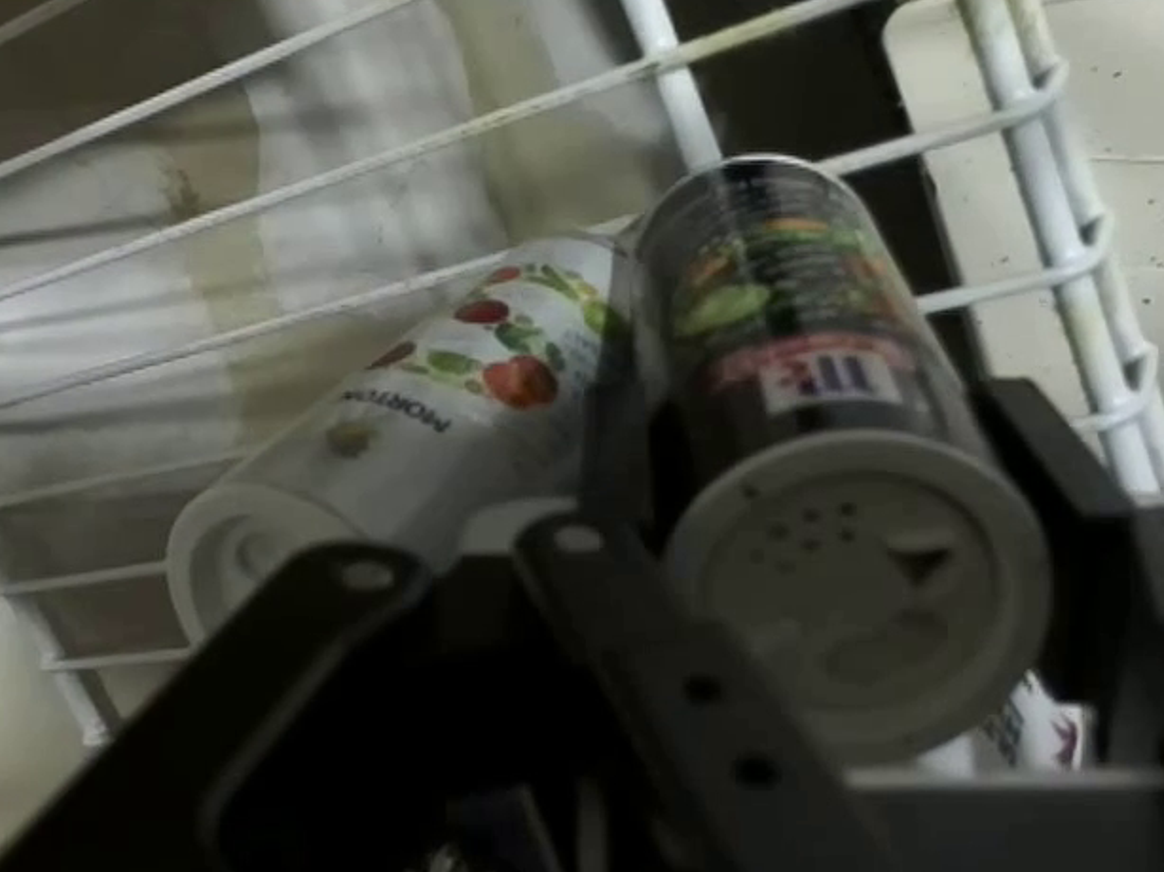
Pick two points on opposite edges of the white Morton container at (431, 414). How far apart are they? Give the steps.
Physical size: about 7.5 cm
Edge pixels: (183, 628), (608, 327)
Size in the image = sqrt((608 - 183)^2 + (628 - 327)^2) = 521 px
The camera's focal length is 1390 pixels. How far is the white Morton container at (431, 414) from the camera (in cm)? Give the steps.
Depth = focal length * physical size / size in the image = 1390 * 7.5 / 521 = 20.0 cm
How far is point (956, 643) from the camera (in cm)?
14.2
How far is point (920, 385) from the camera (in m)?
0.15
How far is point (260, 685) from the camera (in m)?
0.10
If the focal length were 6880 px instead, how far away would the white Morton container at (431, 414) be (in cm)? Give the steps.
Depth = focal length * physical size / size in the image = 6880 * 7.5 / 521 = 99.0 cm
